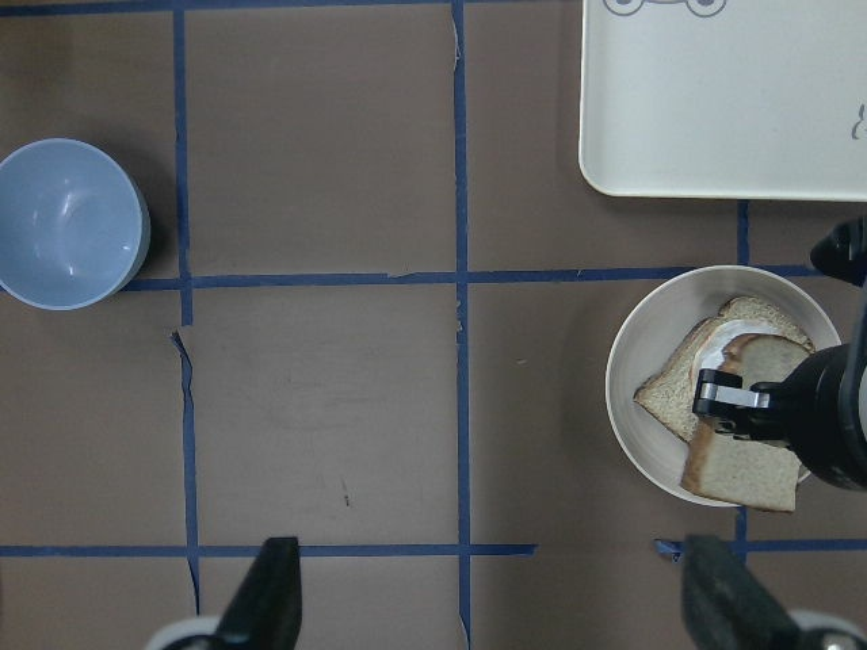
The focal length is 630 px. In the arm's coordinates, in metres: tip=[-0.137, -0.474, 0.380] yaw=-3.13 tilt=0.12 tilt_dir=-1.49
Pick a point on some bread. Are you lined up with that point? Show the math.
Bread: at (745, 473)
Going straight down, the gripper lands at: (460, 398)
Error right in the image ≈ 0.214 m
Error up in the image ≈ -0.054 m
Image right, in the arm's axes = (cos(yaw), sin(yaw)) = (cos(-3.13), sin(-3.13)) = (-1.000, -0.012)
Image up, in the arm's axes = (-sin(yaw), cos(yaw)) = (0.012, -1.000)
Move = error right × image right + error up × image up = 0.214 × (-1.000, -0.012) + (-0.054) × (0.012, -1.000) = (-0.215, 0.051) m
New position = tip + move = (-0.137, -0.474) + (-0.215, 0.051) = (-0.352, -0.423) m
Distance to move = √((-0.215)² + 0.051²) = 0.221 m
Lined up (within 0.02 m)? 0.221 ≥ 0.02, so no
